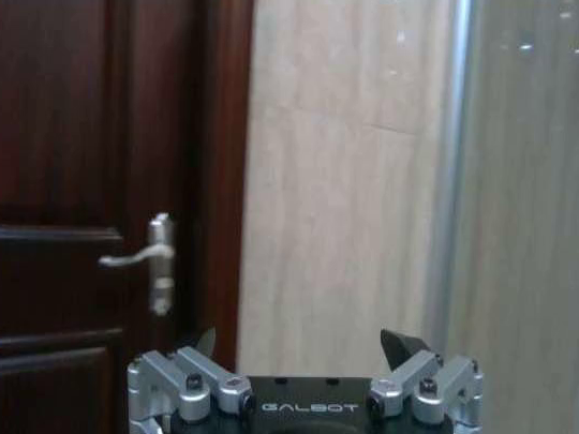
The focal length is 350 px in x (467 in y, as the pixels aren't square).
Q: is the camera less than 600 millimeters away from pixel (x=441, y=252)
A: No.
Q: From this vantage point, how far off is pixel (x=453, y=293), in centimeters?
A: Approx. 91.1 centimeters.
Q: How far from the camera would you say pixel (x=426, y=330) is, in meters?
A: Approx. 0.912 meters.
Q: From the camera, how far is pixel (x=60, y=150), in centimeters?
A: Approx. 62.4 centimeters.
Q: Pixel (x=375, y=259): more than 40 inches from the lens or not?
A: No.
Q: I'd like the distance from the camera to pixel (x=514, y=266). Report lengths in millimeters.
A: Approx. 964 millimeters.
